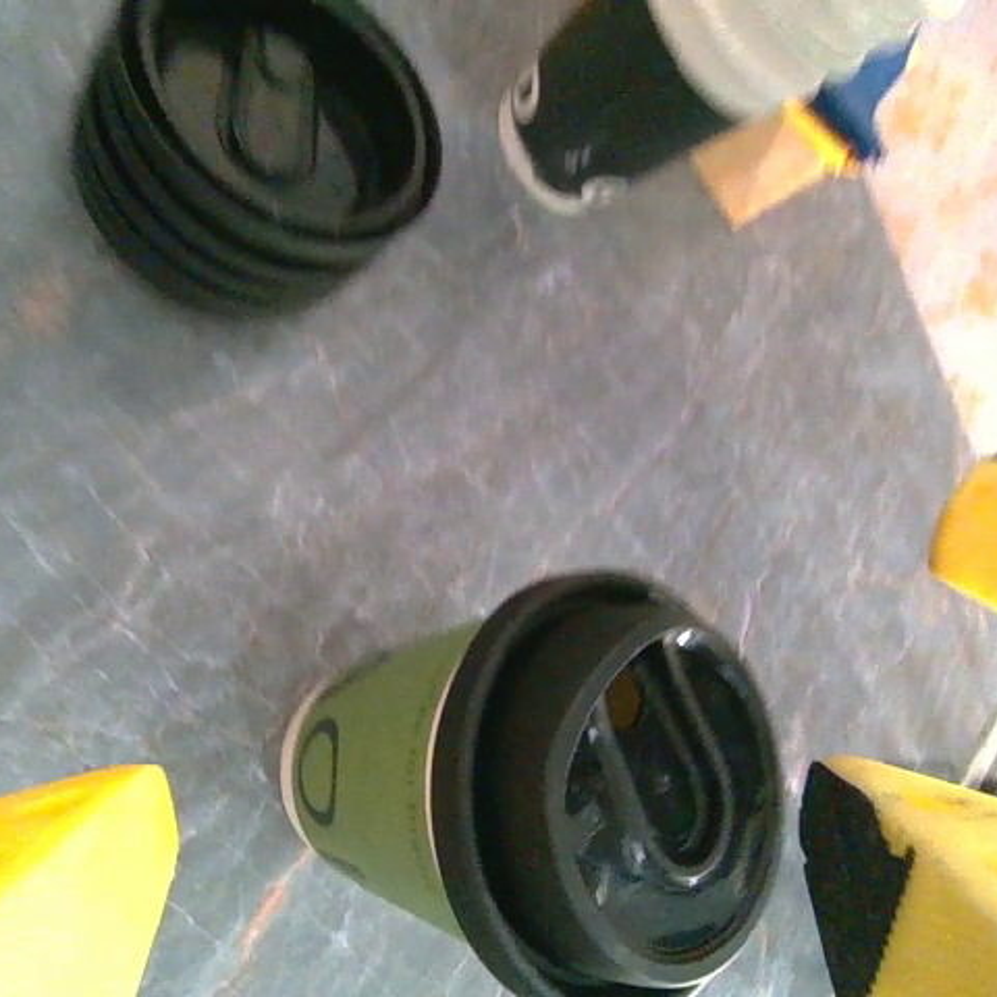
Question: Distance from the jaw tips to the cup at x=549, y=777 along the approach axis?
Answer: approximately 37 millimeters

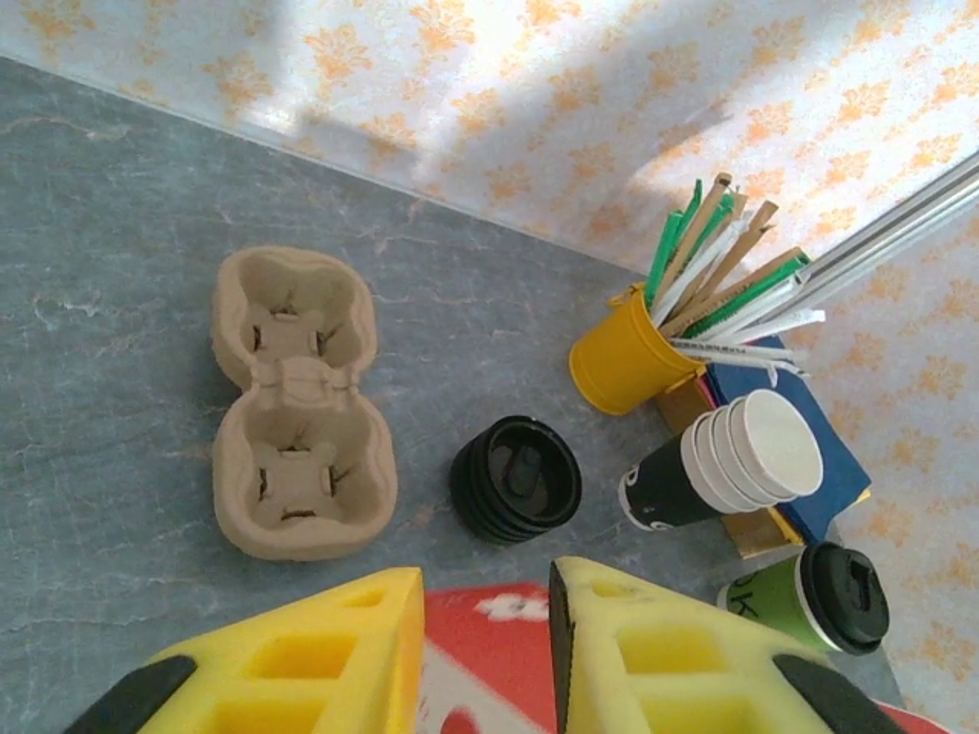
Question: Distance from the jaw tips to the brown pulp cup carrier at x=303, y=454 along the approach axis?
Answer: approximately 267 millimeters

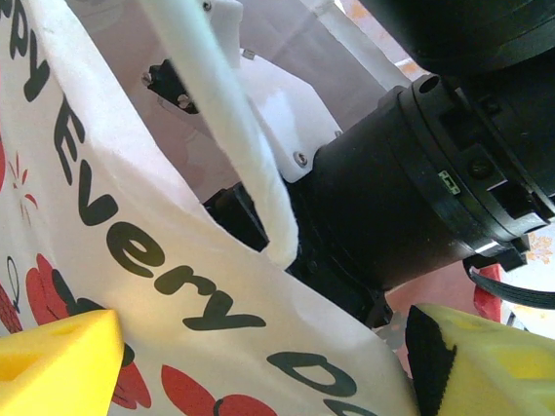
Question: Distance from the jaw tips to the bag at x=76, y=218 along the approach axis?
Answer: approximately 8 millimeters

